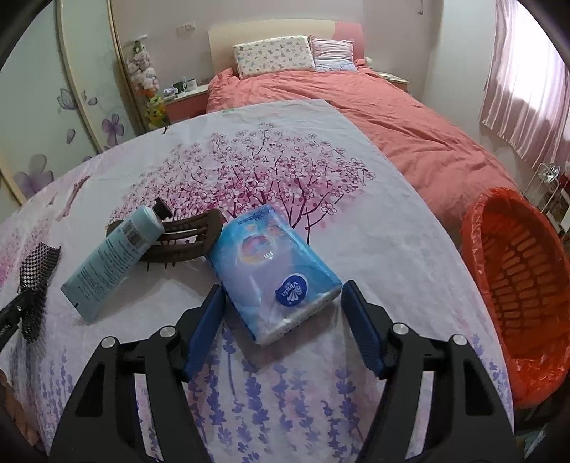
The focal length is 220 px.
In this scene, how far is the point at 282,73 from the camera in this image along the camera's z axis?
1.444 m

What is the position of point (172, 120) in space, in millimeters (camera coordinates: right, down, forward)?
(-991, -980, 1573)

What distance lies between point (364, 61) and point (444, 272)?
2396 millimetres

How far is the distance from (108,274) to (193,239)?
69mm

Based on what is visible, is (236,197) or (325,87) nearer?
(236,197)

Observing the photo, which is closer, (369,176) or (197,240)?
(197,240)

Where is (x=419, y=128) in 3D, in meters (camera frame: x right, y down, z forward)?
(0.648, -0.496, 0.832)

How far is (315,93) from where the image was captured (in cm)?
113.5

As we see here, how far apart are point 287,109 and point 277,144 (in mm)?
115

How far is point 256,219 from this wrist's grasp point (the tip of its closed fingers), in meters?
0.048

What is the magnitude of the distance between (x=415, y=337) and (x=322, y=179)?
0.154 meters

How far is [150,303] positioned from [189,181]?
12.7 centimetres

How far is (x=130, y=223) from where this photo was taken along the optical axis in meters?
0.118

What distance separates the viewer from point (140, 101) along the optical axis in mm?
1486

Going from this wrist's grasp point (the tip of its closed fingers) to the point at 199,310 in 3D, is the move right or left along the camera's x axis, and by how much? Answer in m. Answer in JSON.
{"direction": "left", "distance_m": 0.041}

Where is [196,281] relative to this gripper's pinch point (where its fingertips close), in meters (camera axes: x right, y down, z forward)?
(-0.060, -0.003, 0.006)

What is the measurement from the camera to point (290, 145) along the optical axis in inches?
9.18

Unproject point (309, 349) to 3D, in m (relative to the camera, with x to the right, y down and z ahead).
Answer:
(0.013, 0.064, 0.107)

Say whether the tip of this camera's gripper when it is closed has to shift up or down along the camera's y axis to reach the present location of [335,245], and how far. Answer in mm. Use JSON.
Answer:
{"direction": "up", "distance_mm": 27}

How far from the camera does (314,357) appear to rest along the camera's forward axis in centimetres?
10.4

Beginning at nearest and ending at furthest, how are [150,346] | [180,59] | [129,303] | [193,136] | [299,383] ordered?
1. [150,346]
2. [299,383]
3. [129,303]
4. [193,136]
5. [180,59]

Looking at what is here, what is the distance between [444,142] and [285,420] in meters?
1.126

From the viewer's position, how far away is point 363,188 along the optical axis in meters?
0.183

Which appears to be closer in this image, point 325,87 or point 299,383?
point 299,383

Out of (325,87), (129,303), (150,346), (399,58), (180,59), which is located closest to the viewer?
(150,346)

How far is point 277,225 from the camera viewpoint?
0.425 feet

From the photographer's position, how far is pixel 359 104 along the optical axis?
101.2 cm
